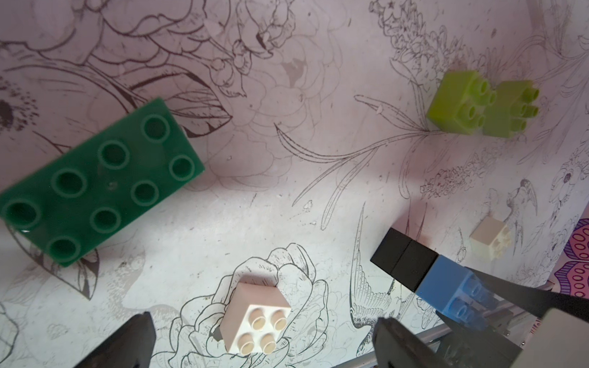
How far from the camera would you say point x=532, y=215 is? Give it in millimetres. Around 377 millimetres.
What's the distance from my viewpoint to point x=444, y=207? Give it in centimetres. 24.8 centimetres.
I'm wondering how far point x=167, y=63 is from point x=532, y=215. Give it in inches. ~18.8 inches
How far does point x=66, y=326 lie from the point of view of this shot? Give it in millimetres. 101 millimetres.
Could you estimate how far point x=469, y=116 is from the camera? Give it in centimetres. Close to 18.3 centimetres.
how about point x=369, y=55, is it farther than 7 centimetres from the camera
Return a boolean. true
